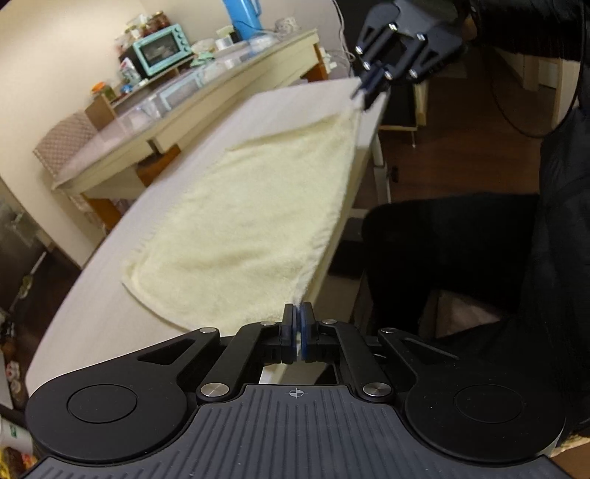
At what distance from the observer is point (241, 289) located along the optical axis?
0.227 m

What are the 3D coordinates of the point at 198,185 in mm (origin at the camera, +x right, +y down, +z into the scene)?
(-137, -79, 365)

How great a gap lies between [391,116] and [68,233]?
2.079 meters

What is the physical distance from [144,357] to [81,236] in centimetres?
196.0

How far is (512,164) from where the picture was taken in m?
1.043

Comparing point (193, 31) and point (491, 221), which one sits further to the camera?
point (193, 31)

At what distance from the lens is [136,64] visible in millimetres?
1322

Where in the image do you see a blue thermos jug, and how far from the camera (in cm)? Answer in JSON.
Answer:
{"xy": [242, 14], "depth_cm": 89.0}

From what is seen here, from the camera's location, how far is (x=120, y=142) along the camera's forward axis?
0.442m

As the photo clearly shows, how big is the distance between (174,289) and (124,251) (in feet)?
0.495

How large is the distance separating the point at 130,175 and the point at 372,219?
0.514m

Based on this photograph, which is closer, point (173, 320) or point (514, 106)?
point (173, 320)

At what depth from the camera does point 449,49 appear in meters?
0.188

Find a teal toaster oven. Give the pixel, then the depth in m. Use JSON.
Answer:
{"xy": [162, 50], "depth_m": 1.412}

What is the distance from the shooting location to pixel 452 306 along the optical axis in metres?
0.377

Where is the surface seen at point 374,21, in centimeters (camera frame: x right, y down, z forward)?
(9.1, -25.7, 23.5)

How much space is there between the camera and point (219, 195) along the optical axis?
0.328 metres

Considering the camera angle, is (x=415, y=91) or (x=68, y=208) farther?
(x=68, y=208)

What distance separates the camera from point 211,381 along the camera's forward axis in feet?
0.203
